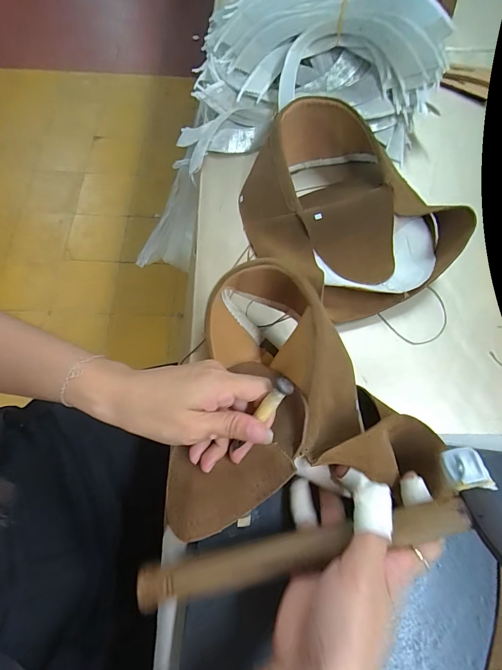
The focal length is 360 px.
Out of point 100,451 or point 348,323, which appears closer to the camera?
point 348,323

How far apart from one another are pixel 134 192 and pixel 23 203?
432mm

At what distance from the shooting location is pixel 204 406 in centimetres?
25.2

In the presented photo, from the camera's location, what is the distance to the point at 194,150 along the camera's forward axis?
1.540 ft

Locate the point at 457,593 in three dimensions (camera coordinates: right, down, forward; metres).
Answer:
(0.157, 0.196, 0.270)

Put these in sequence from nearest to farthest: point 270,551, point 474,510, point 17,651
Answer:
point 474,510 → point 270,551 → point 17,651

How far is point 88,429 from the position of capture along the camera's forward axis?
0.47 meters

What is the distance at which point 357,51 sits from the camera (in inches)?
17.40

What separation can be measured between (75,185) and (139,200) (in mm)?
250

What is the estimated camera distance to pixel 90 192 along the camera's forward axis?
133.5 centimetres

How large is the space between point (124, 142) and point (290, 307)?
149.2 centimetres

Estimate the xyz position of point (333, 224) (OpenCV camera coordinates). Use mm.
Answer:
(94, -125, 404)

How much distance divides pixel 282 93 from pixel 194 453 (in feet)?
1.43

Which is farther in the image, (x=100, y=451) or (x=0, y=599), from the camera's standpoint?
(x=100, y=451)

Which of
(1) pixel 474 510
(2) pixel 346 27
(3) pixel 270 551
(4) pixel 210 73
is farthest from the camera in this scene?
(4) pixel 210 73

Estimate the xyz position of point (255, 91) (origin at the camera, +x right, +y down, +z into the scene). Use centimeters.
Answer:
(0.6, -31.1, 45.4)

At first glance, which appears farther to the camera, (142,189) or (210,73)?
(142,189)

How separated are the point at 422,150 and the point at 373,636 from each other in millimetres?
528

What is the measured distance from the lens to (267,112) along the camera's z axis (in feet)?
1.50

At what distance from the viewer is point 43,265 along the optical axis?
124.5cm

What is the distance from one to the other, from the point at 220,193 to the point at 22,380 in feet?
0.97

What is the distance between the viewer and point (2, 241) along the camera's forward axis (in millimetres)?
1314

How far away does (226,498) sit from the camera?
0.926 ft
